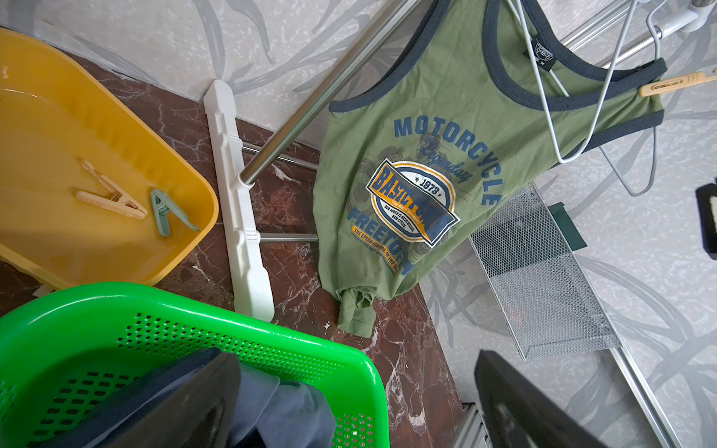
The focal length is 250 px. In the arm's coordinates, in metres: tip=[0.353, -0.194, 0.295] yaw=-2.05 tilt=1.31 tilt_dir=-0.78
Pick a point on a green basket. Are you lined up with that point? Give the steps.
Green basket: at (93, 335)
Where the gripper would land, going straight down: (144, 418)
Offset right in the image ~ -0.070 m
Offset up in the image ~ 0.046 m
Image right, in the arm's axes = (cos(yaw), sin(yaw)) = (cos(-2.05), sin(-2.05)) = (-0.461, -0.887)
Image up, in the arm's axes = (-sin(yaw), cos(yaw)) = (0.887, -0.461)
Move = offset right * image right + offset up * image up = -0.070 * (-0.461, -0.887) + 0.046 * (0.887, -0.461) = (0.073, 0.041) m
Goal = tip + move = (0.353, -0.194) + (0.073, 0.041) = (0.426, -0.153) m
Length of the move = sqrt(0.073**2 + 0.041**2) = 0.084 m
Lined up (within 0.02 m)? 0.084 >= 0.02, so no
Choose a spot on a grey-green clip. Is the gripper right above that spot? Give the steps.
Grey-green clip: at (163, 204)
Where the gripper would land, going straight down: (144, 418)
Offset right in the image ~ -0.078 m (measured in the arm's xy plane; from this camera angle, the point appears right of the landing spot)
Offset up in the image ~ 0.196 m
Image right, in the arm's axes = (cos(yaw), sin(yaw)) = (cos(-2.05), sin(-2.05)) = (-0.461, -0.887)
Image up, in the arm's axes = (-sin(yaw), cos(yaw)) = (0.887, -0.461)
Move = offset right * image right + offset up * image up = -0.078 * (-0.461, -0.887) + 0.196 * (0.887, -0.461) = (0.210, -0.021) m
Goal = tip + move = (0.353, -0.194) + (0.210, -0.021) = (0.563, -0.215) m
Length of the move = sqrt(0.210**2 + (-0.021)**2) = 0.211 m
Lined up (within 0.02 m)? 0.211 >= 0.02, so no
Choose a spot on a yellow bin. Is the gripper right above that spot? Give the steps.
Yellow bin: at (65, 123)
Where the gripper would land, going straight down: (144, 418)
Offset right in the image ~ -0.193 m
Offset up in the image ~ 0.240 m
Image right, in the arm's axes = (cos(yaw), sin(yaw)) = (cos(-2.05), sin(-2.05)) = (-0.461, -0.887)
Image up, in the arm's axes = (-sin(yaw), cos(yaw)) = (0.887, -0.461)
Move = offset right * image right + offset up * image up = -0.193 * (-0.461, -0.887) + 0.240 * (0.887, -0.461) = (0.302, 0.061) m
Goal = tip + move = (0.353, -0.194) + (0.302, 0.061) = (0.655, -0.133) m
Length of the move = sqrt(0.302**2 + 0.061**2) = 0.308 m
Lined up (within 0.02 m)? 0.308 >= 0.02, so no
